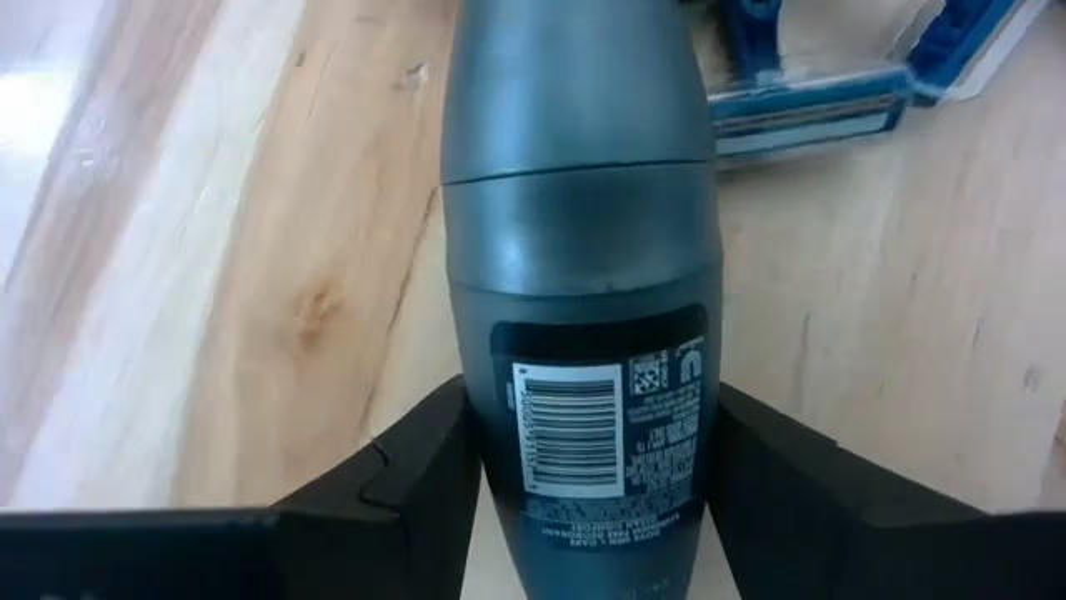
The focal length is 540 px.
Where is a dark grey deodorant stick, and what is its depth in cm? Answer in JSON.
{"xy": [583, 317], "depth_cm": 7.1}
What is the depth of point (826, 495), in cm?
6.2
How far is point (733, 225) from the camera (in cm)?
11.3
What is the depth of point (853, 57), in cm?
11.3
